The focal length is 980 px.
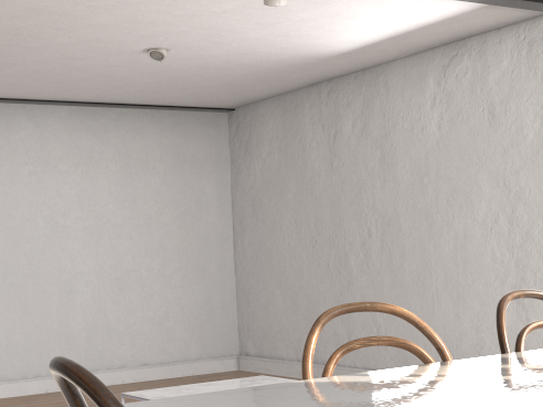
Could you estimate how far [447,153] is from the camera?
6878mm

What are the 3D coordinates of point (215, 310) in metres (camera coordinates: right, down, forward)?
(-0.52, 1.00, 9.16)

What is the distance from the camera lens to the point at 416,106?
7138 mm

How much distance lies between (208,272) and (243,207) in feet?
2.27

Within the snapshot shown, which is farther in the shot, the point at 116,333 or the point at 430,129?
the point at 116,333

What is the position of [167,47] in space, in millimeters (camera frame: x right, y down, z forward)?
(-695, -1037, 6479)

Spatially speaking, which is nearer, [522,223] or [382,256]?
[522,223]

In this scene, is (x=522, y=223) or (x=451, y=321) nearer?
(x=522, y=223)

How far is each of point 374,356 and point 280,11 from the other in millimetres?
3076

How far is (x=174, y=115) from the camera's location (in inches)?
358

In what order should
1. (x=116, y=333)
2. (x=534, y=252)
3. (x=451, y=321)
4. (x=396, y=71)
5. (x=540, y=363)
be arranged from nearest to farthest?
1. (x=540, y=363)
2. (x=534, y=252)
3. (x=451, y=321)
4. (x=396, y=71)
5. (x=116, y=333)

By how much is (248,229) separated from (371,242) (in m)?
1.79

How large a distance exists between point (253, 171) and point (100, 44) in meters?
2.99

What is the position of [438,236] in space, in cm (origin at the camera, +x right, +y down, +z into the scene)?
(118, 23, 696)

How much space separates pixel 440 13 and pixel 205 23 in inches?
56.2

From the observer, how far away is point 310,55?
698 centimetres

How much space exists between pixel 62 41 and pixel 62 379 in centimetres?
503

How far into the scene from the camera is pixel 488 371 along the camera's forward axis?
204cm

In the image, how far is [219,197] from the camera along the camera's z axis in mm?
9275

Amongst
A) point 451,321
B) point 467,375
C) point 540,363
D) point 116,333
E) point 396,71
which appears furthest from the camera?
point 116,333

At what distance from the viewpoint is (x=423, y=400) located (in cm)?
168

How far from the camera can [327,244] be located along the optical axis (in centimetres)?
807

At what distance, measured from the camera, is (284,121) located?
338 inches
